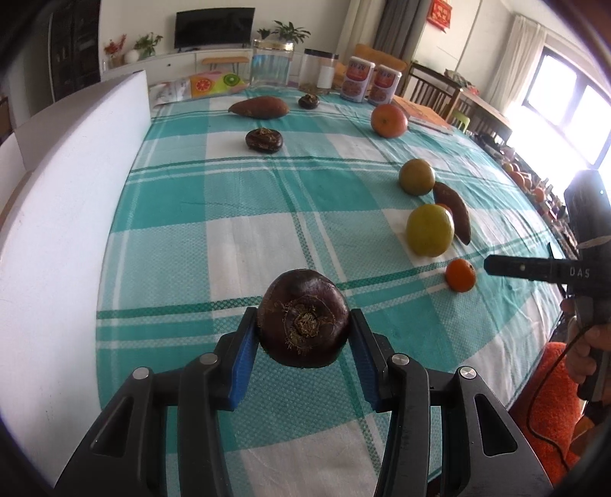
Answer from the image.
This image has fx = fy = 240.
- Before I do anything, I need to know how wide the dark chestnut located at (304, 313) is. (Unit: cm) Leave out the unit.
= 4.3
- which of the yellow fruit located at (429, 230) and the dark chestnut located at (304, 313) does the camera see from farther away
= yellow fruit
